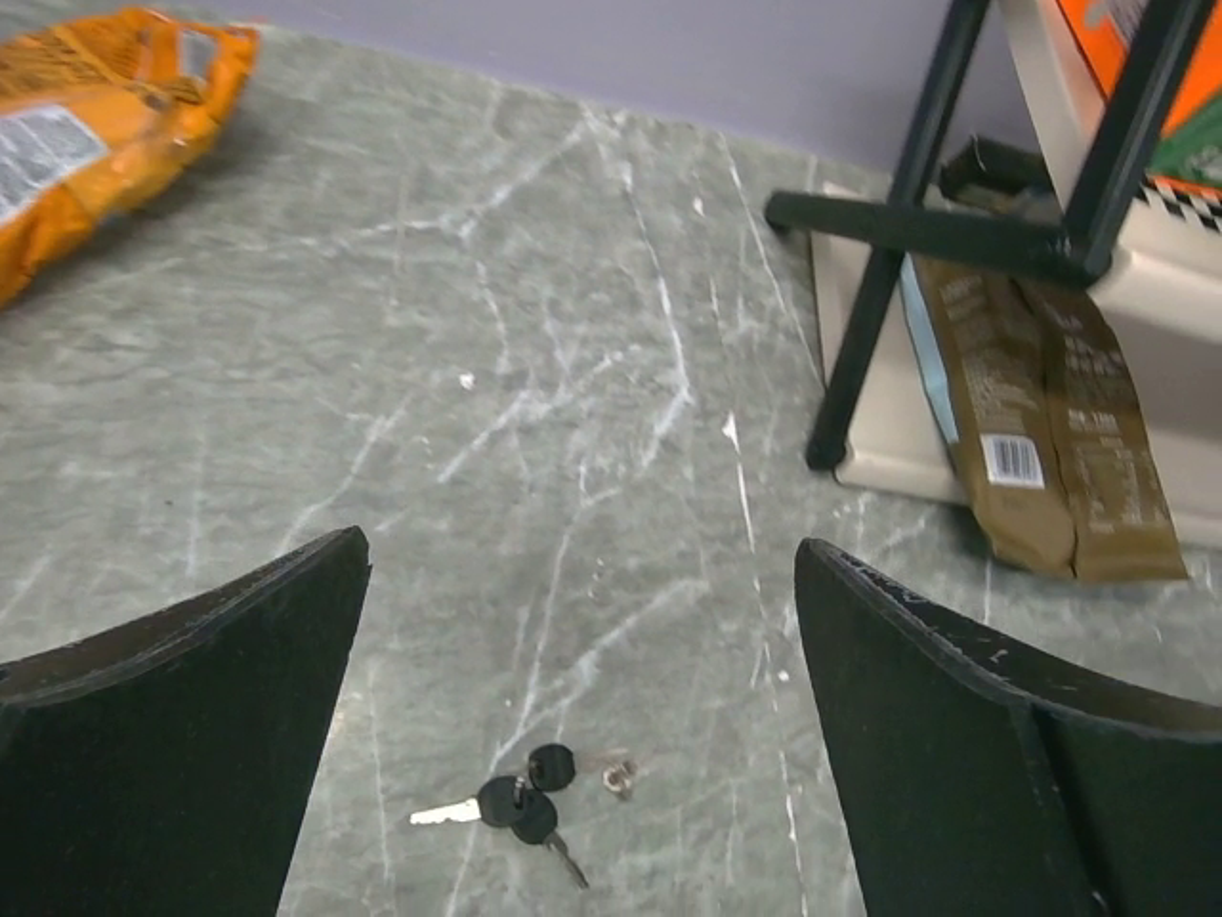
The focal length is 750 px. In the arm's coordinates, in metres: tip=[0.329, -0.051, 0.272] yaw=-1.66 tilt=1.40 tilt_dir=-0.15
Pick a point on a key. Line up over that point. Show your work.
Key: at (537, 826)
Where the gripper would land: (424, 739)
Error right in the picture ~ 0.057 m
Error up in the picture ~ -0.036 m
Picture right, in the arm's axes = (cos(yaw), sin(yaw)) = (cos(-1.66), sin(-1.66)) = (-0.089, -0.996)
Picture up, in the arm's axes = (-sin(yaw), cos(yaw)) = (0.996, -0.089)
Move = error right * picture right + error up * picture up = 0.057 * (-0.089, -0.996) + (-0.036) * (0.996, -0.089) = (-0.041, -0.054) m
Goal = tip + move = (0.329, -0.051) + (-0.041, -0.054) = (0.288, -0.105) m
Distance to move = sqrt((-0.041)**2 + (-0.054)**2) = 0.068 m
Already lined up (within 0.02 m)? 0.068 >= 0.02, so no
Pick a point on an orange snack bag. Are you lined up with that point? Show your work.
Orange snack bag: at (121, 96)
Where the gripper would land: (424, 739)
Error right in the picture ~ -0.204 m
Error up in the picture ~ 0.294 m
Picture right, in the arm's axes = (cos(yaw), sin(yaw)) = (cos(-1.66), sin(-1.66)) = (-0.089, -0.996)
Picture up, in the arm's axes = (-sin(yaw), cos(yaw)) = (0.996, -0.089)
Move = error right * picture right + error up * picture up = -0.204 * (-0.089, -0.996) + 0.294 * (0.996, -0.089) = (0.311, 0.177) m
Goal = tip + move = (0.329, -0.051) + (0.311, 0.177) = (0.640, 0.126) m
Distance to move = sqrt(0.311**2 + 0.177**2) = 0.358 m
Lined up (within 0.02 m)? 0.358 >= 0.02, so no
